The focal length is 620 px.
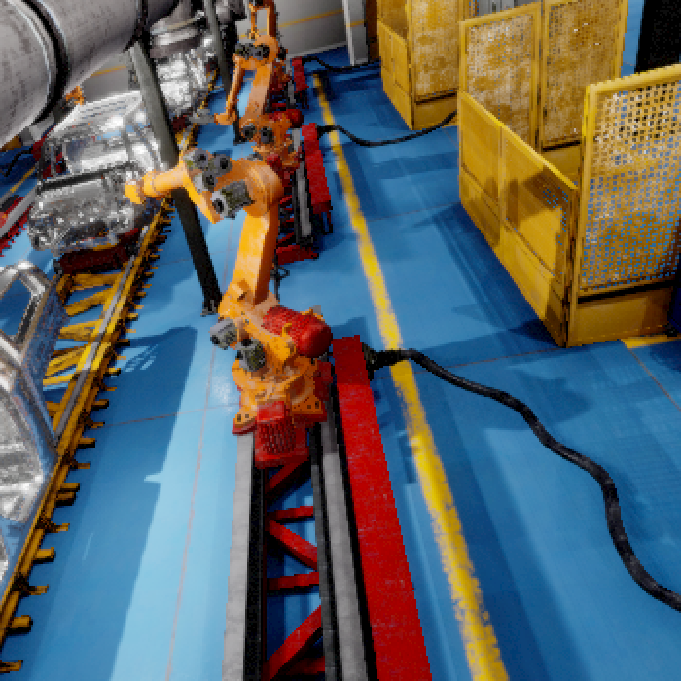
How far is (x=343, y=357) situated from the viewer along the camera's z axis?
5.52m

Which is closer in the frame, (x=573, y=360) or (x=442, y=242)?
(x=573, y=360)

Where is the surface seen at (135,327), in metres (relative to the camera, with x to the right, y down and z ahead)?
(-2.71, -0.15, 7.97)

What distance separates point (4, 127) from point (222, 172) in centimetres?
255

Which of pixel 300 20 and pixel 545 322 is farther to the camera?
pixel 300 20

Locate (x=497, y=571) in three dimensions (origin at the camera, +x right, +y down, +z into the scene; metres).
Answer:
(1.03, 1.56, 4.16)

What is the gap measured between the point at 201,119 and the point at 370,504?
361 inches

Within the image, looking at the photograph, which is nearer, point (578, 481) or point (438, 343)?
point (578, 481)

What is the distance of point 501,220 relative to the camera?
25.0 feet

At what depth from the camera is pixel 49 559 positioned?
467 centimetres

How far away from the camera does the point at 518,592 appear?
4000mm

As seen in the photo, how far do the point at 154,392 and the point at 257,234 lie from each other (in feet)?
8.61

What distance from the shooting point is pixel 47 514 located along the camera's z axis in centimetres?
506

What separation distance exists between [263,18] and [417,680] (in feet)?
76.4

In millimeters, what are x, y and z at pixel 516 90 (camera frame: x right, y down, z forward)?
(2214, -3172, 8956)

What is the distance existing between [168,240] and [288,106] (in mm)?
6746

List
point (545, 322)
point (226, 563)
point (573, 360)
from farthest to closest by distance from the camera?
point (545, 322) > point (573, 360) > point (226, 563)

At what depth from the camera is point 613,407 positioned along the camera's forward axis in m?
5.40

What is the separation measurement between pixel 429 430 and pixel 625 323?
84.4 inches

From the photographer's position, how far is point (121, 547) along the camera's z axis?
4731 millimetres

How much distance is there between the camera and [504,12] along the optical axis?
846cm

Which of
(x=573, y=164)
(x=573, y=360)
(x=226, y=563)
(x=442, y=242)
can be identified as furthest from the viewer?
(x=573, y=164)

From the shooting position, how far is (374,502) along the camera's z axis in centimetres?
400
